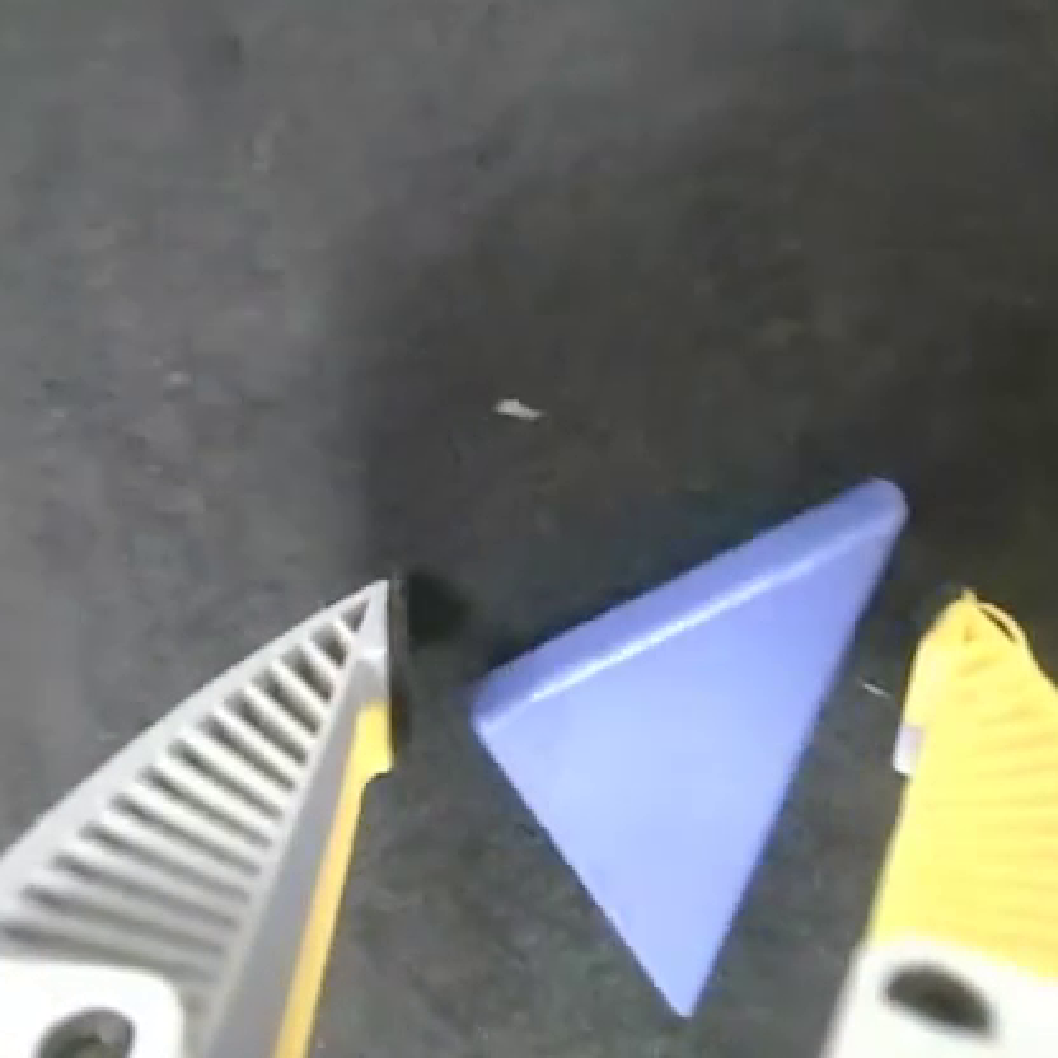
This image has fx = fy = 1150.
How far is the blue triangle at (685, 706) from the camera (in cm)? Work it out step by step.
True size ≈ 2.9 cm
Opposite edges: (543, 645), (800, 756)
Size in the image = sqrt((800 - 543)^2 + (756 - 645)^2) = 280 px
Depth = focal length * true size / size in the image = 1150 * 2.9 / 280 = 11.9 cm
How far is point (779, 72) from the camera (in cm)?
10.1
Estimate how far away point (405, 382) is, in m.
0.11
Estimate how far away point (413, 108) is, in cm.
10.2
